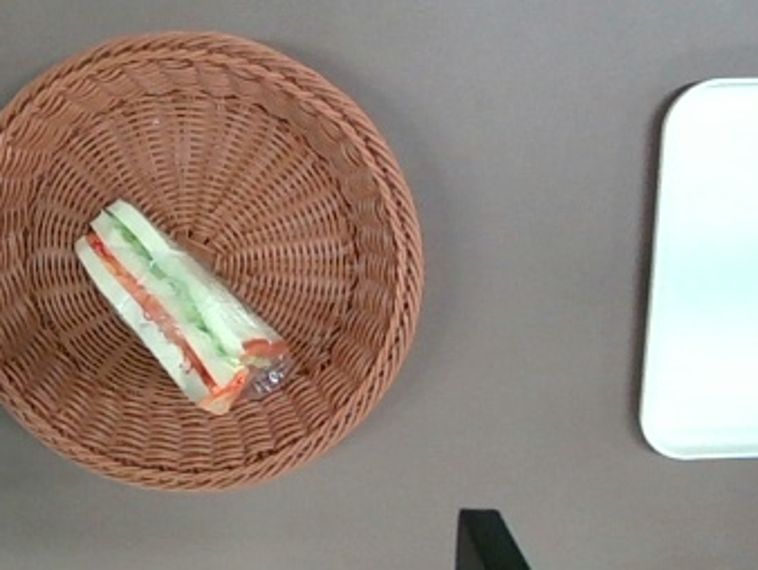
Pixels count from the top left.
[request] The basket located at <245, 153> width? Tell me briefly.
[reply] 0.289 meters
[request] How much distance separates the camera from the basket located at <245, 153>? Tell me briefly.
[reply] Maybe 0.553 meters.
